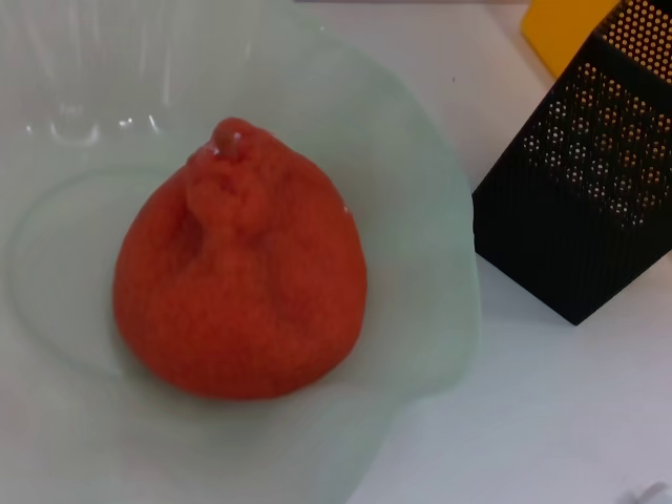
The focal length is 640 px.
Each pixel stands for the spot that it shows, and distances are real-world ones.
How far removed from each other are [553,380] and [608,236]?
0.063 meters

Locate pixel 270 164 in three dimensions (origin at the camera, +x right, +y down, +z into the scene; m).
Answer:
(-0.017, -0.026, 0.183)

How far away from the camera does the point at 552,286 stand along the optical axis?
11.18 inches

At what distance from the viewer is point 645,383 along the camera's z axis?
282mm

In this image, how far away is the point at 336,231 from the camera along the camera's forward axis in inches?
7.82

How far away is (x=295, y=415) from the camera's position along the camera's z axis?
224mm

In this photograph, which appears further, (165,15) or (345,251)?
(165,15)

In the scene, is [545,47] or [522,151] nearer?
[522,151]

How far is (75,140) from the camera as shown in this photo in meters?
0.261

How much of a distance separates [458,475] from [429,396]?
29 mm

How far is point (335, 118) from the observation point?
0.266 meters

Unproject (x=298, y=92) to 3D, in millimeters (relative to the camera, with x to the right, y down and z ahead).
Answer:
(-13, -68, 269)

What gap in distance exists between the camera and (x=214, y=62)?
269 millimetres

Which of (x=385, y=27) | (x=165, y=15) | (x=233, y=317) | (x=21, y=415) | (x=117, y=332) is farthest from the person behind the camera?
(x=385, y=27)

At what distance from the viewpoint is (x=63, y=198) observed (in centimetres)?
24.7

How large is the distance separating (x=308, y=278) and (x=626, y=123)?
0.425ft

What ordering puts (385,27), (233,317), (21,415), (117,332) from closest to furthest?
(233,317) → (21,415) → (117,332) → (385,27)

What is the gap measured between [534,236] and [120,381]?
6.94 inches

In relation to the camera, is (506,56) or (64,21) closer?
(64,21)

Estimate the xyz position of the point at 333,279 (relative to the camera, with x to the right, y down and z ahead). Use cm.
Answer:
(0.1, 0.7, 19.3)

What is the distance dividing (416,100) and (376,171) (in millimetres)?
110

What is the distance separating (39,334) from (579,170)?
0.204 m

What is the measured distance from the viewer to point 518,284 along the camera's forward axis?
0.967 ft
